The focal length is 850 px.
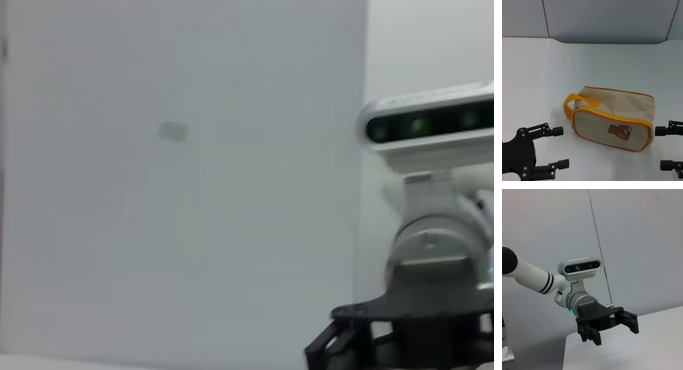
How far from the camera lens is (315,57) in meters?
0.920

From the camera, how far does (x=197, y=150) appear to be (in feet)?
3.108

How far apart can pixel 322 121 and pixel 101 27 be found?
0.882ft

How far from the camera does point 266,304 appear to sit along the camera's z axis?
3.102 ft

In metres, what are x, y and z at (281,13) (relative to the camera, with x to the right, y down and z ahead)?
(0.037, -0.185, 0.922)

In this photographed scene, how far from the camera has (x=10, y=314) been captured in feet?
3.270

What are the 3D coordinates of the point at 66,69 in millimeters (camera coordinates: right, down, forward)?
(-205, -132, 966)

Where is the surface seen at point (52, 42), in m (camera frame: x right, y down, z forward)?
(-0.221, -0.162, 0.967)

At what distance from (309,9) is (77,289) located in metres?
0.410

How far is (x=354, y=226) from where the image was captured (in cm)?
92.4

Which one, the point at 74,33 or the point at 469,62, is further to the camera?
the point at 469,62

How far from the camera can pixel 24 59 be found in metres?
0.974

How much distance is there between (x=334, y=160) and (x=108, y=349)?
1.110 ft

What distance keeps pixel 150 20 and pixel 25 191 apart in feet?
0.805

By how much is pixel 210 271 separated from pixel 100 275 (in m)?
0.129

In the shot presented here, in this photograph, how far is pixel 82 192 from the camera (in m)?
0.973

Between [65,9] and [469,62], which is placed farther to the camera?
[469,62]

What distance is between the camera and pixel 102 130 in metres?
0.964

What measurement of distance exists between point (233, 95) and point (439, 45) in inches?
36.17

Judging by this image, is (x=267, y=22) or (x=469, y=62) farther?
(x=469, y=62)

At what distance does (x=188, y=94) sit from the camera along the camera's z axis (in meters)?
0.945
